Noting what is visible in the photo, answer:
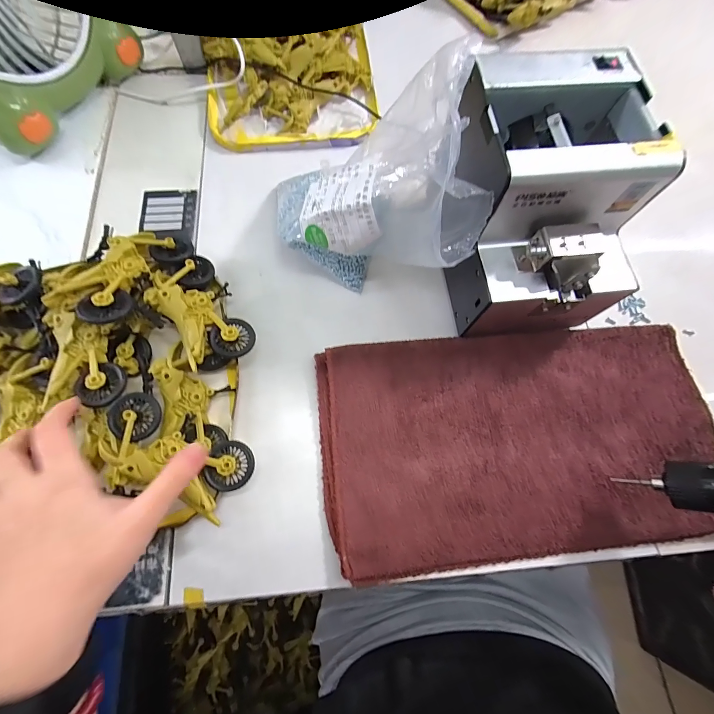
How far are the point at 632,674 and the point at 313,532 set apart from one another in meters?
1.194

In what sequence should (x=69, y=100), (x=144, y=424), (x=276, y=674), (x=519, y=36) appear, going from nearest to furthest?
(x=144, y=424) < (x=69, y=100) < (x=519, y=36) < (x=276, y=674)

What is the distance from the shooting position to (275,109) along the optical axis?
407 mm

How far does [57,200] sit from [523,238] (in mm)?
475

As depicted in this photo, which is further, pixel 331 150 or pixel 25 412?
pixel 331 150

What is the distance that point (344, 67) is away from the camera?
419 millimetres

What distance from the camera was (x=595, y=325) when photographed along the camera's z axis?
13.78 inches

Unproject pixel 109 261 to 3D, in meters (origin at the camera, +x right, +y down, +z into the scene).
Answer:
(-0.214, -0.083, 0.296)

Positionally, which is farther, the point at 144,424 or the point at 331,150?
the point at 331,150

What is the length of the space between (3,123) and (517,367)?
568mm

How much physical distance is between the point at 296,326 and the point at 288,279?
0.056m

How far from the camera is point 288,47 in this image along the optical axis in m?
0.404

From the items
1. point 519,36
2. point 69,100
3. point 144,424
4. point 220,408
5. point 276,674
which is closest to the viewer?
point 144,424

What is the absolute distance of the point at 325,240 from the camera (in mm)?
302

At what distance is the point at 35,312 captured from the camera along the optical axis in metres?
0.294

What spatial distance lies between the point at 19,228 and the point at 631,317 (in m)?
0.644

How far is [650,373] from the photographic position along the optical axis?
330mm

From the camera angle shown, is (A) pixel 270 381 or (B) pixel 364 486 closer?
(B) pixel 364 486

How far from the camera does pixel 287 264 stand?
14.19 inches

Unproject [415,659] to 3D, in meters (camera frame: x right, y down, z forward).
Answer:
(0.057, 0.291, 0.328)

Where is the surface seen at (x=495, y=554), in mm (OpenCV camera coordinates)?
(113, 160, 278)

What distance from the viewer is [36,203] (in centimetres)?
37.0
